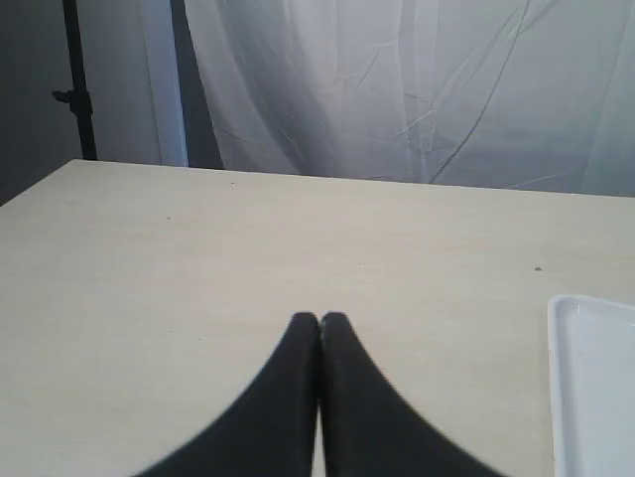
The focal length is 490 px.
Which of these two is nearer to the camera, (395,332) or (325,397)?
(325,397)

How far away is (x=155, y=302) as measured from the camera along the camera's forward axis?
0.441 meters

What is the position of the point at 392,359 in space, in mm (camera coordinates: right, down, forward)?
(60, 113, 387)

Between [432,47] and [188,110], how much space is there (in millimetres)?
489

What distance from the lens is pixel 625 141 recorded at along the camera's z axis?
75.4cm

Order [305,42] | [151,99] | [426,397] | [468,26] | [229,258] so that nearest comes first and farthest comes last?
[426,397]
[229,258]
[468,26]
[305,42]
[151,99]

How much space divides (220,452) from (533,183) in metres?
0.840

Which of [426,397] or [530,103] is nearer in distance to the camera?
[426,397]

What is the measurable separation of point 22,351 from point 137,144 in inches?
27.53

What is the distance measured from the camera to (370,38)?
760 millimetres

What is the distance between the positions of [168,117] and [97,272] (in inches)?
22.39

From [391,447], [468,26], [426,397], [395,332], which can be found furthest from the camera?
[468,26]

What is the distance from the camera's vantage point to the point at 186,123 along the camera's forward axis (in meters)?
0.987

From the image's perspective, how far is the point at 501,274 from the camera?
49.5cm

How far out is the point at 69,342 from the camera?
39.5 centimetres

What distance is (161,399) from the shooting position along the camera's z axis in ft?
1.137

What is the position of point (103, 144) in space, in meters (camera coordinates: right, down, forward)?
(-0.437, -0.148, 1.013)

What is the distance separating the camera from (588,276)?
1.629 ft

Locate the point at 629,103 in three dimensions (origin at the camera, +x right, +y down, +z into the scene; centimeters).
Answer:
(46.3, -16.6, 72.8)

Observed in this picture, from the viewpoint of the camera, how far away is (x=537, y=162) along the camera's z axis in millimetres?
794

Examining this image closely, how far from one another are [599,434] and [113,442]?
0.318 meters

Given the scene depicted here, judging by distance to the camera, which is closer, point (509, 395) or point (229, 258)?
point (509, 395)

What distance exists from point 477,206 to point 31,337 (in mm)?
510
